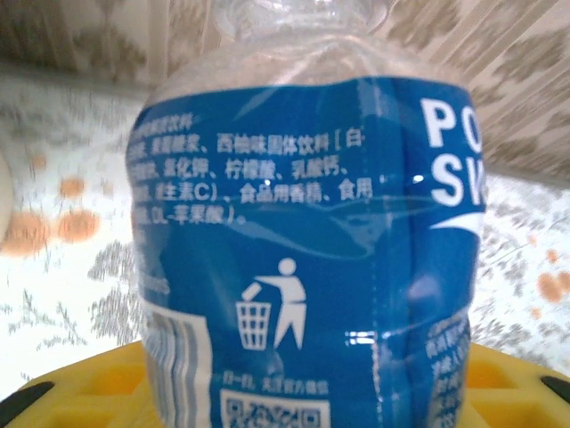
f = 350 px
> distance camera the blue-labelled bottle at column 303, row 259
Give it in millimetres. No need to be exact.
54 mm
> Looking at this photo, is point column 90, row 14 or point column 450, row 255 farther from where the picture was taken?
point column 90, row 14
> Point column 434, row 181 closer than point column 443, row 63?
yes
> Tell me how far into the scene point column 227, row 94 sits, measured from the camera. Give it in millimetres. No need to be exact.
60 mm
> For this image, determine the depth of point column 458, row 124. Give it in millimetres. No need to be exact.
61 mm
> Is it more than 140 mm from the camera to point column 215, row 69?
no
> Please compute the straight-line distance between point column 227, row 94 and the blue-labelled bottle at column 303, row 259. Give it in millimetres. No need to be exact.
31 mm
